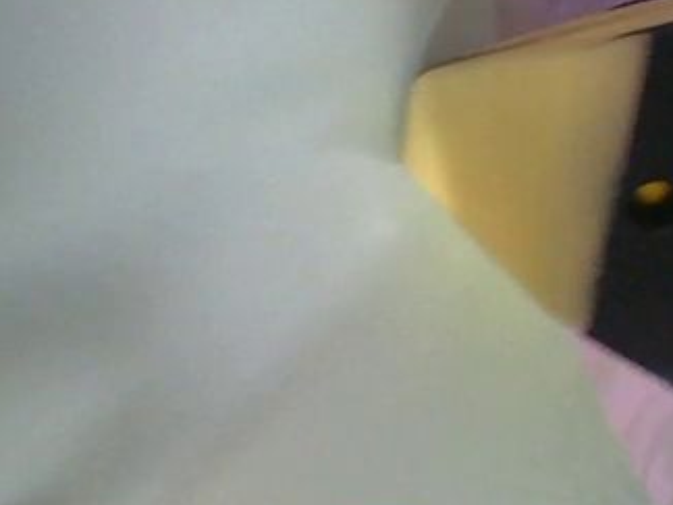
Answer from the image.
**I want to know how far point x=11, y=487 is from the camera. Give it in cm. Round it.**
9

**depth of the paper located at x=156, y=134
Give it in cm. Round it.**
9

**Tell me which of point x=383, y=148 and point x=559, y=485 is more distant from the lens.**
point x=559, y=485

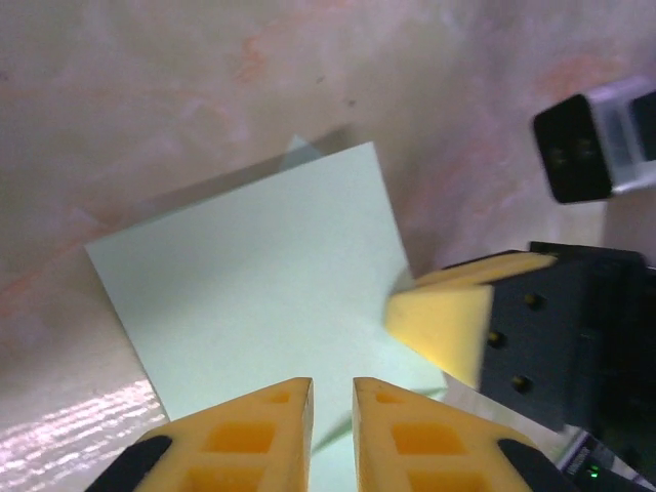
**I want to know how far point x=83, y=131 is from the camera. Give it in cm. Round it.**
10

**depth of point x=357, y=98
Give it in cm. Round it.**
16

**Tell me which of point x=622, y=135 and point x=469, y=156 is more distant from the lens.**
point x=469, y=156

